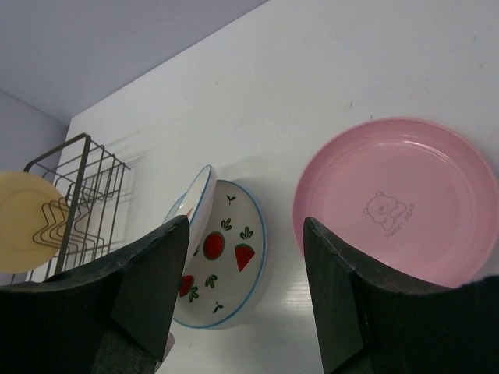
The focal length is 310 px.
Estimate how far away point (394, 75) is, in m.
0.380
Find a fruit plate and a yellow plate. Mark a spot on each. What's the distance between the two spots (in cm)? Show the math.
Fruit plate: at (221, 276), depth: about 41.1 cm
Yellow plate: at (26, 195), depth: about 58.3 cm
Difference across the image: about 40.8 cm
Depth difference = 58.3 - 41.1 = 17.2 cm
Distance = sqrt(difference across the image^2 + depth difference^2) = sqrt(40.8^2 + 17.2^2) = 44.3 cm
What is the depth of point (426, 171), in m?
0.318
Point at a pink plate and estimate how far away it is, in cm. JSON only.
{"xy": [401, 187], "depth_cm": 32.7}
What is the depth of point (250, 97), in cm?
51.2
